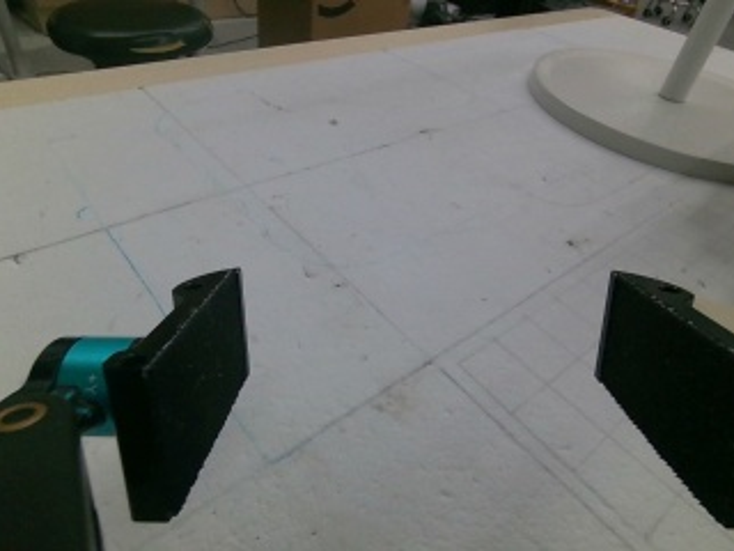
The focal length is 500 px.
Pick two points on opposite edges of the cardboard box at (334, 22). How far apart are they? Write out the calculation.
Real size ≈ 55.6 cm
Endpoints: (260, 22), (407, 22)
Size in the image = 407 − 260 = 147 px
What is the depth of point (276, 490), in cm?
13.3
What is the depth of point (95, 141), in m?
0.253
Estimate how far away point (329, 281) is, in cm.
19.7
